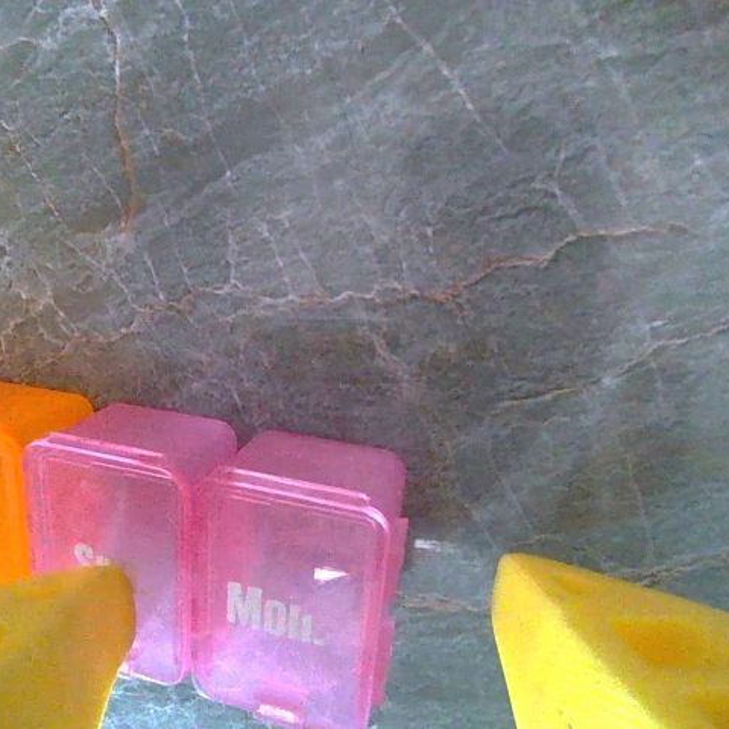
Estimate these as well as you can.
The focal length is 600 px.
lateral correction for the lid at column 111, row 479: Left.
